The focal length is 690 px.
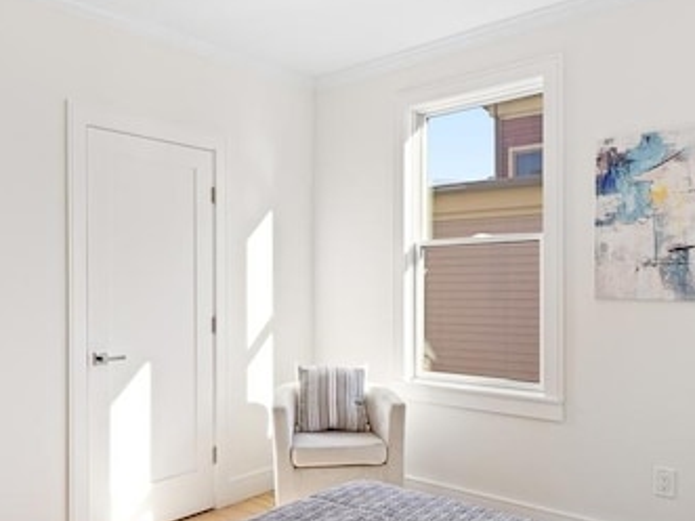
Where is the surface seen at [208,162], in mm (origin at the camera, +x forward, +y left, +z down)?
(3807, 775, -534)

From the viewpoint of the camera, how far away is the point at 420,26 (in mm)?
3690

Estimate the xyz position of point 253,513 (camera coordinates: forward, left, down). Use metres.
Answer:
(3.70, 0.53, 1.42)

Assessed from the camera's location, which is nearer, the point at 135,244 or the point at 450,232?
the point at 135,244

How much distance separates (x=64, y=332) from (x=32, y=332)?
0.15 metres

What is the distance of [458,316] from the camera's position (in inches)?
157

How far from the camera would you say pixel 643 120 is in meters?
3.26

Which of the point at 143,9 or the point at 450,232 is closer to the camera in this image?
the point at 143,9

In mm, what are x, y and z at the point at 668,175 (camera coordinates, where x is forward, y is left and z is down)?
(3156, -1397, -361)

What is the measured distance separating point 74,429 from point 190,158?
5.04 feet

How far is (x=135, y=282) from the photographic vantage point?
11.2 ft

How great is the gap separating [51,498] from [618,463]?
8.66ft

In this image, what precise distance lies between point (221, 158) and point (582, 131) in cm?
188

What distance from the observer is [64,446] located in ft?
9.98

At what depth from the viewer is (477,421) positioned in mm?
3713

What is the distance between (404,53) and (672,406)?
7.69 feet

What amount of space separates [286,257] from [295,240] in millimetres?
133

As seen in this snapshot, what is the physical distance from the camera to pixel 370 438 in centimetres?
354

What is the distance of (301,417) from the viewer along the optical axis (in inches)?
145

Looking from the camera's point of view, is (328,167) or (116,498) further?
(328,167)

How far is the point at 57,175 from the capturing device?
308 centimetres
